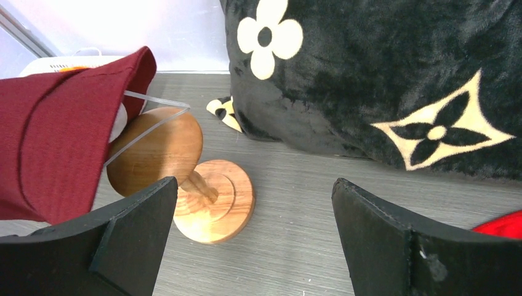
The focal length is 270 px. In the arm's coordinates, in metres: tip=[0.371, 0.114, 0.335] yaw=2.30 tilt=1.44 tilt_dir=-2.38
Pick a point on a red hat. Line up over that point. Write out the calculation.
Red hat: at (58, 106)
Going straight down, the gripper lands at: (298, 270)
Offset right in the picture: about -0.117 m
Offset up in the picture: about 0.048 m
Picture right, in the arm's axes = (cos(yaw), sin(yaw)) = (cos(2.30), sin(2.30)) = (-0.666, 0.746)
Picture up, in the arm's axes = (-sin(yaw), cos(yaw)) = (-0.746, -0.666)
Move = offset right * picture right + offset up * picture up = -0.117 * (-0.666, 0.746) + 0.048 * (-0.746, -0.666) = (0.042, -0.119) m
New position = tip + move = (0.371, 0.114) + (0.042, -0.119) = (0.413, -0.005) m
Length of the move = sqrt(0.042^2 + (-0.119)^2) = 0.126 m
Lined up before moving (within 0.02 m)? 0.126 >= 0.02, so no
